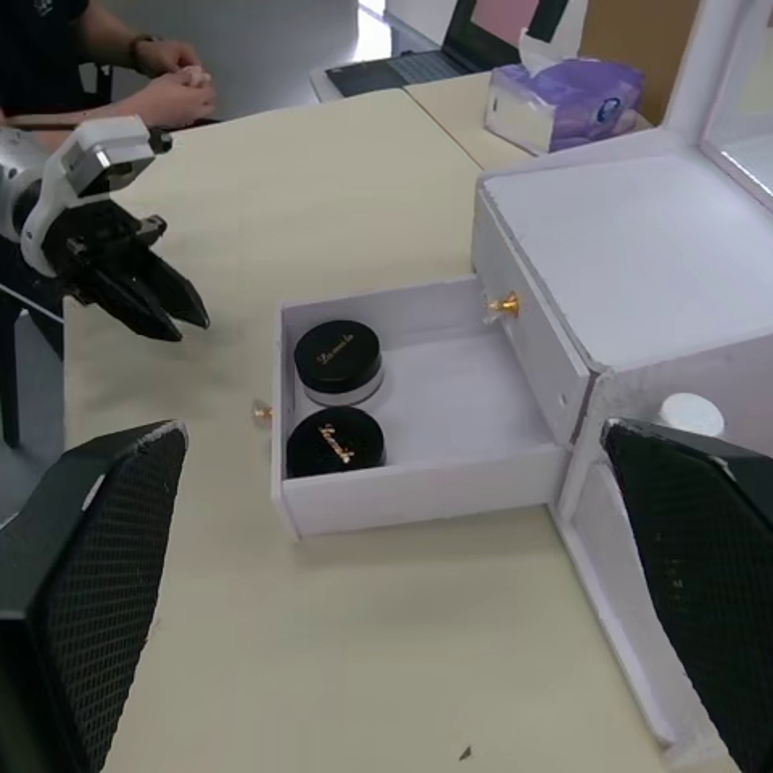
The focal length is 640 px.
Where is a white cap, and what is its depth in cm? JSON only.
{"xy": [686, 411], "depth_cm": 23.7}
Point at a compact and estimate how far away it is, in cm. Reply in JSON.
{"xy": [338, 369], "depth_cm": 37.2}
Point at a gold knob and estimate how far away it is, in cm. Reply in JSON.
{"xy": [504, 306], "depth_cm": 31.6}
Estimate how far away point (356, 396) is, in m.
0.39
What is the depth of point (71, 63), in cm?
99.1
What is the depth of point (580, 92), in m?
0.58
